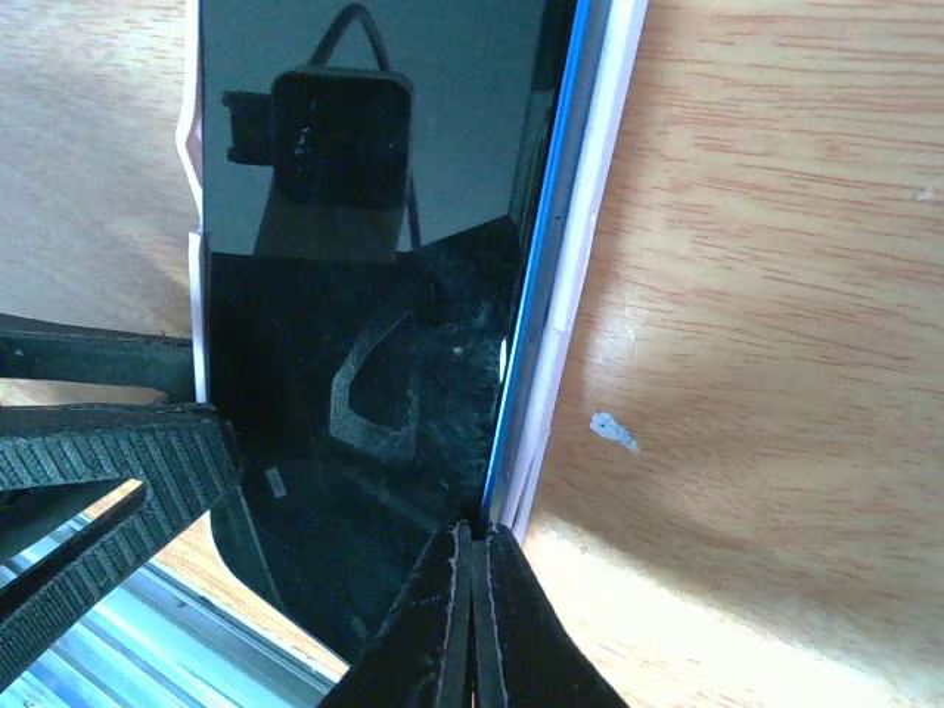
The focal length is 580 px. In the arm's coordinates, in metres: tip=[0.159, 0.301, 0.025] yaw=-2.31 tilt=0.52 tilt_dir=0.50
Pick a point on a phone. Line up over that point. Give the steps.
Phone: at (385, 154)
Spot straight below the gripper: (509, 512)
Offset right in the picture ≈ -0.018 m
Offset up in the picture ≈ 0.062 m
Picture right, in the arm's axes = (cos(yaw), sin(yaw)) = (cos(-2.31), sin(-2.31)) = (-0.674, -0.739)
Picture up, in the arm's axes = (-sin(yaw), cos(yaw)) = (0.739, -0.674)
Move = offset right * picture right + offset up * picture up = -0.018 * (-0.674, -0.739) + 0.062 * (0.739, -0.674) = (0.058, -0.028) m
New position = tip + move = (0.159, 0.301) + (0.058, -0.028) = (0.217, 0.273) m
Length of the move = sqrt(0.058^2 + (-0.028)^2) = 0.064 m
Lined up before moving (within 0.02 m)? 0.064 >= 0.02, so no
